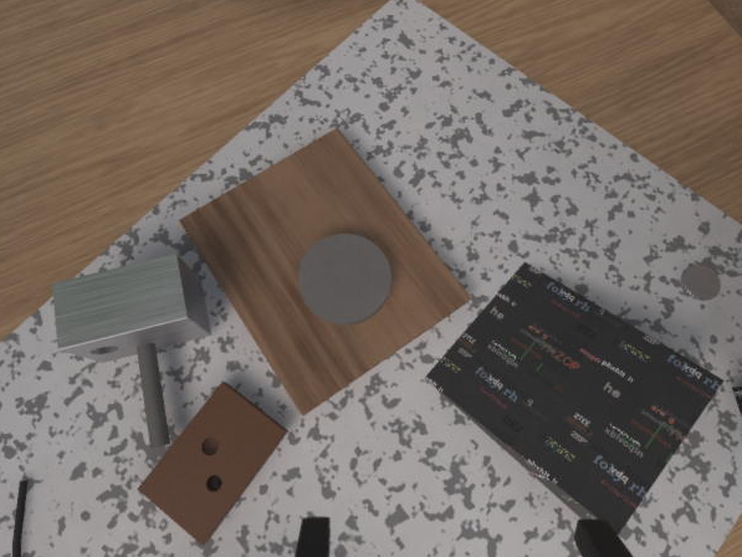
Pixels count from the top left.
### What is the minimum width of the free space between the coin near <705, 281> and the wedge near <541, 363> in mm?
50

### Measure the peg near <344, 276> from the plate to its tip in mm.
9

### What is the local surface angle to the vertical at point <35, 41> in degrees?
90

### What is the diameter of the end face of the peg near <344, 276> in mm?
54

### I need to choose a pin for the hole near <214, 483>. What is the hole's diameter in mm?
8

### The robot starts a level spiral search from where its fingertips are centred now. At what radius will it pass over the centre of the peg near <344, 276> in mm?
112

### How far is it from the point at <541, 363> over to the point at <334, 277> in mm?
125

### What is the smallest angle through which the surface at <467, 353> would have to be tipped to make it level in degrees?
16

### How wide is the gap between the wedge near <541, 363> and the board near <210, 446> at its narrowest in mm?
83

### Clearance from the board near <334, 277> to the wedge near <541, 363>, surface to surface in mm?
10

